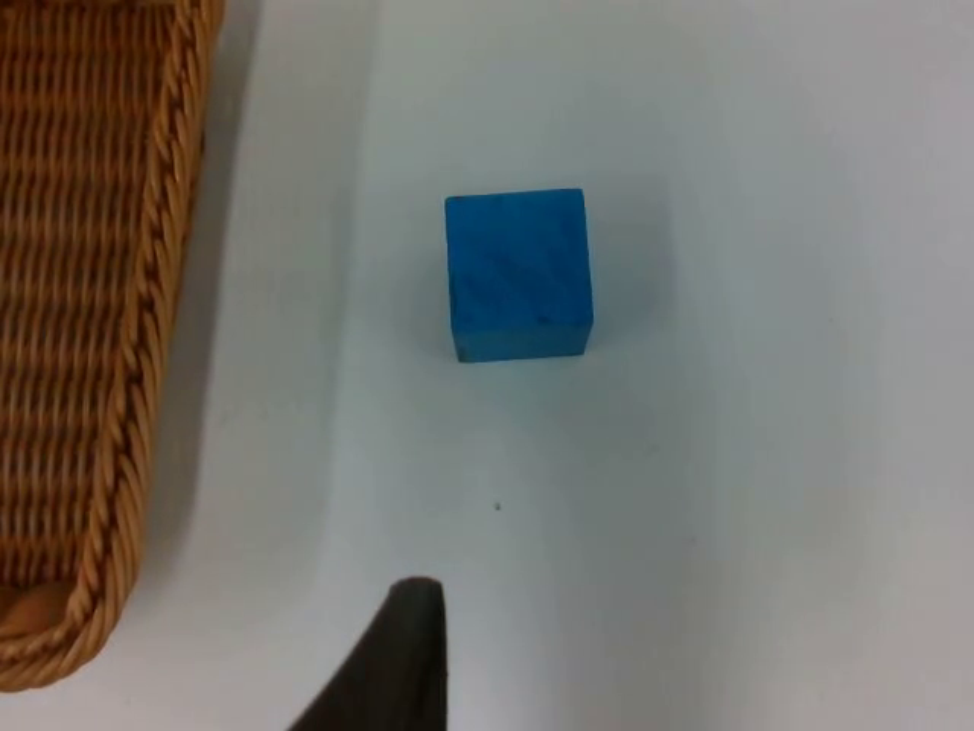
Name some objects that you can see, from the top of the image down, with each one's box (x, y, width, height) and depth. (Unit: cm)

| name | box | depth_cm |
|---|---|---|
| brown wicker basket | [0, 0, 222, 691] | 38.0 |
| blue cube | [446, 189, 148, 173] | 32.0 |

